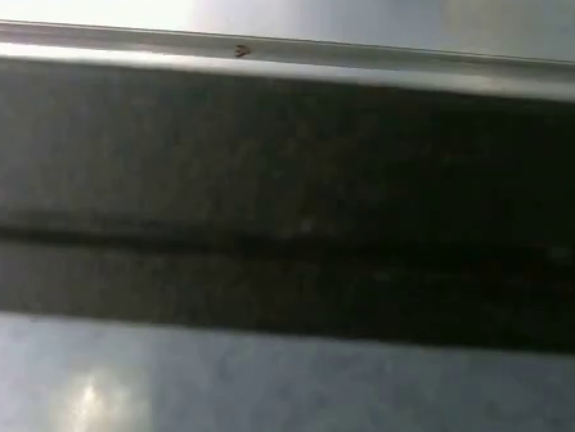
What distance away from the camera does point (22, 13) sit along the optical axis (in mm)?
199

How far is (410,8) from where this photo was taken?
20.8cm

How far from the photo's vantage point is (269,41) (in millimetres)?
205

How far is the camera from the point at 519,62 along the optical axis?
20.7 centimetres

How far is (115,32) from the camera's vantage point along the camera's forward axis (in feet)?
0.666

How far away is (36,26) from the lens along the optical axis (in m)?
0.200

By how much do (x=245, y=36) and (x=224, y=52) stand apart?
11mm

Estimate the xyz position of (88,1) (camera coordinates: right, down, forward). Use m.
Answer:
(-0.081, -0.087, 0.201)

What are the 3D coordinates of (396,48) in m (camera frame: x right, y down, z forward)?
(0.044, -0.068, 0.206)

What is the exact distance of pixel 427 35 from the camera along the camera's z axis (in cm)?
20.6

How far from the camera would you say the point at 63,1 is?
201mm

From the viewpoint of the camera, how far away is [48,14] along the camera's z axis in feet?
0.655

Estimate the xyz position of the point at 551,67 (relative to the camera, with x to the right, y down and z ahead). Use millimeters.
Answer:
(108, -61, 210)
